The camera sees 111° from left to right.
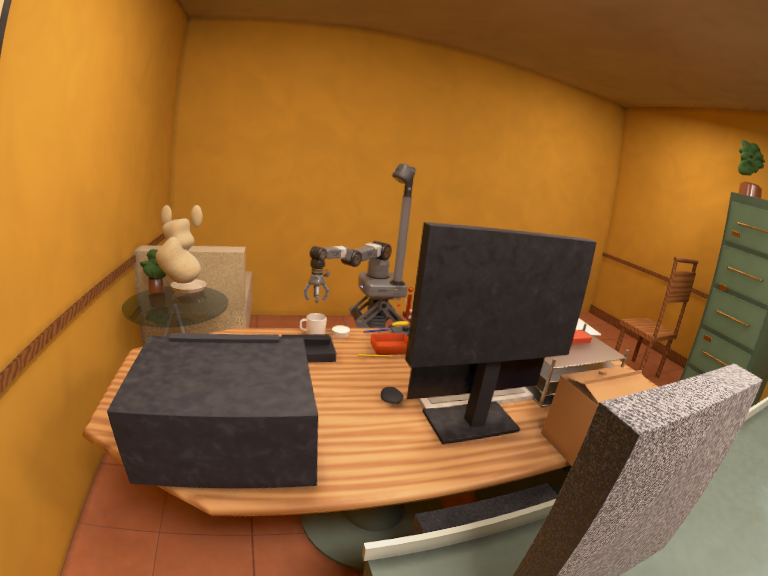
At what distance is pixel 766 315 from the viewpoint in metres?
1.985

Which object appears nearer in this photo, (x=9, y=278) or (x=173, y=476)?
(x=173, y=476)

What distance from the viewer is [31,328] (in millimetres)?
1144

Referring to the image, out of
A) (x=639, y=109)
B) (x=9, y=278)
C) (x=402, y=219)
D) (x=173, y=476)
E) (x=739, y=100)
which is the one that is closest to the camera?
(x=173, y=476)

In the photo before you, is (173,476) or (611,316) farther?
(611,316)

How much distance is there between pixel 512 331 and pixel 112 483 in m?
2.077

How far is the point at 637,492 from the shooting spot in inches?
19.49

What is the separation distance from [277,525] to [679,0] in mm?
3659

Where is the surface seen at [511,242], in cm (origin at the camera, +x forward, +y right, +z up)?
(109.8, 36.8, 13.1)

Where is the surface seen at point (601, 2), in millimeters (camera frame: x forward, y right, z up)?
(1866, 1448, 1900)

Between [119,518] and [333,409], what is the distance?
4.186 ft

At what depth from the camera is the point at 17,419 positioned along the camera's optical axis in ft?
3.192

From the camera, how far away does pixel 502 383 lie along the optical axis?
4.499 ft

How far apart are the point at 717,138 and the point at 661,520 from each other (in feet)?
14.658

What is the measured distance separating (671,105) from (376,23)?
141.06 inches

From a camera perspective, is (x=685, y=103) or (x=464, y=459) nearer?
(x=464, y=459)

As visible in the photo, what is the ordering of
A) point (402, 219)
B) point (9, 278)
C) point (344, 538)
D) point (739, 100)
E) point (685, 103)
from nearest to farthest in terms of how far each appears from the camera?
point (9, 278)
point (344, 538)
point (402, 219)
point (739, 100)
point (685, 103)

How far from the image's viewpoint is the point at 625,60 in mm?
2741

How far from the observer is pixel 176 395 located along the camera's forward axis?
2.989 feet

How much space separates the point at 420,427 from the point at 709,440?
3.151 feet

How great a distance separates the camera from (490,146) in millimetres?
4042

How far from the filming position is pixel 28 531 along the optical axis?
2.806 feet

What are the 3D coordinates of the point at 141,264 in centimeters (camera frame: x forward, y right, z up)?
(229.6, -161.8, 15.7)
